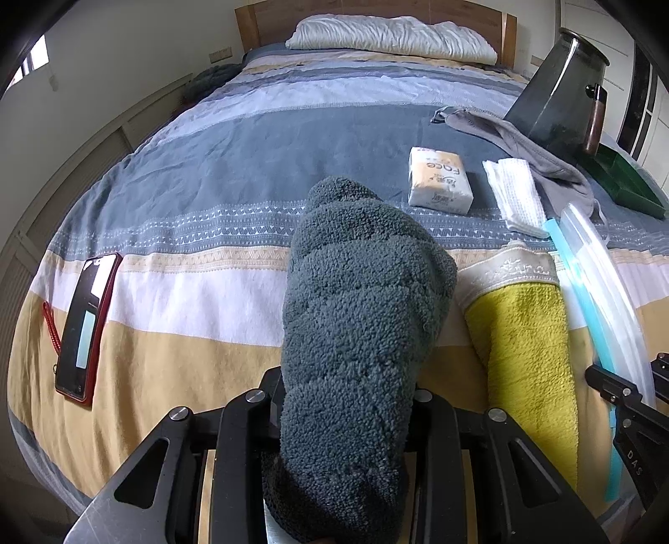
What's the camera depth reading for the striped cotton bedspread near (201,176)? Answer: 10.2 in
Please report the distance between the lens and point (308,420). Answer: 2.4 in
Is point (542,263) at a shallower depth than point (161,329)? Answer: Yes
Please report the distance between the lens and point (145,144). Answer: 16.8 in
